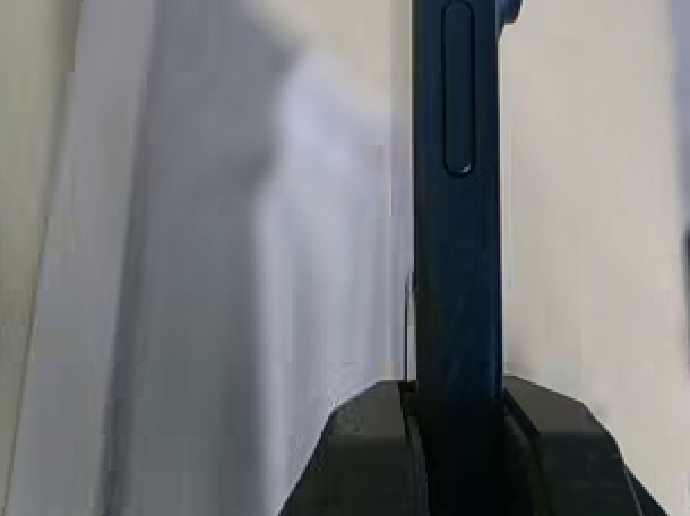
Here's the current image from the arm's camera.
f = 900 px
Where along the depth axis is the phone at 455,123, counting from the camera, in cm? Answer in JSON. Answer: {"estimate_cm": 8.8}
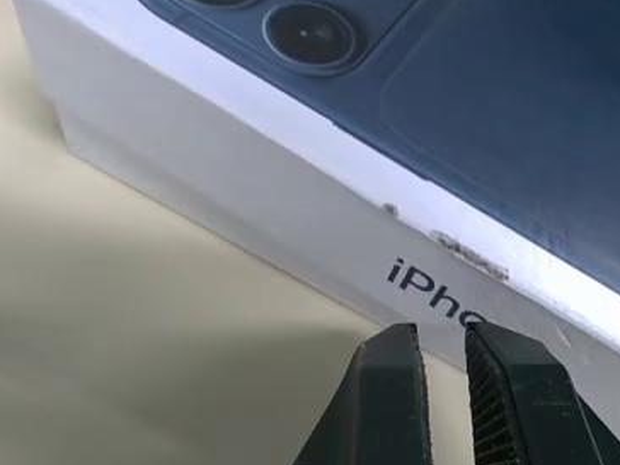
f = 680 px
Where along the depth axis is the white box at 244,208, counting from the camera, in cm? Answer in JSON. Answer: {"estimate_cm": 11.5}
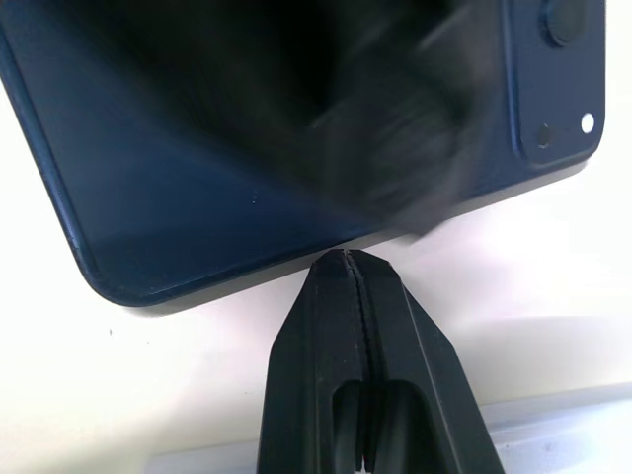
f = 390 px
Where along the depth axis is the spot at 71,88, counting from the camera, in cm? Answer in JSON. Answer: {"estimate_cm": 7.3}
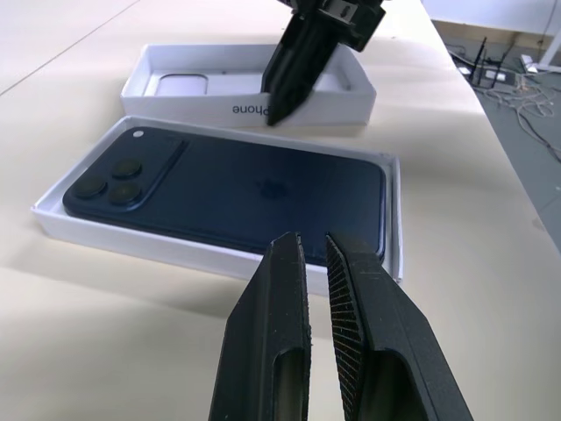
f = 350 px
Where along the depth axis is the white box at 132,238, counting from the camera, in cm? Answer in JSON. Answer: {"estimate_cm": 16.0}
